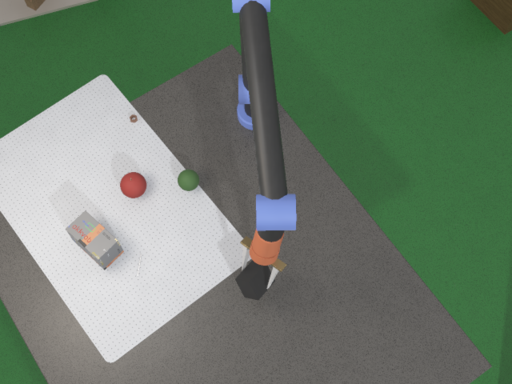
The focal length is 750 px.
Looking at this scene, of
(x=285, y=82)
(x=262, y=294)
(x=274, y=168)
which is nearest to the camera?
(x=274, y=168)

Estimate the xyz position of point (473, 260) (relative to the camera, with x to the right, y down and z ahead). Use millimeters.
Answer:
(800, 252, 2757)

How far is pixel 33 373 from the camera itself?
102.93 inches

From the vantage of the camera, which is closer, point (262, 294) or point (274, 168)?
point (274, 168)

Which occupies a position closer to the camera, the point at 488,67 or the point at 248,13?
the point at 248,13

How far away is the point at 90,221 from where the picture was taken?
1839 millimetres

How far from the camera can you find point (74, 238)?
1.834 m

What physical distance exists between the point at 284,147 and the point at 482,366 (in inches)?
29.14

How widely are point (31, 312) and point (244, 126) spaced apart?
0.727 m

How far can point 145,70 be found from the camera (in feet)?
10.230

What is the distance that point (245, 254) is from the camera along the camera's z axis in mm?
1712

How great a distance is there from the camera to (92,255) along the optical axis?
5.970 ft

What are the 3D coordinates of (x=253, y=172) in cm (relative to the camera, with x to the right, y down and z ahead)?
(-0.7, -5.2, 197.7)

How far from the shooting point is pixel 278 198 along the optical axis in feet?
5.023

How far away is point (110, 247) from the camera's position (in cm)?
181.0

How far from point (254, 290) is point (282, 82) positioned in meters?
1.506

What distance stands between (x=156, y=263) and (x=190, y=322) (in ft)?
0.576
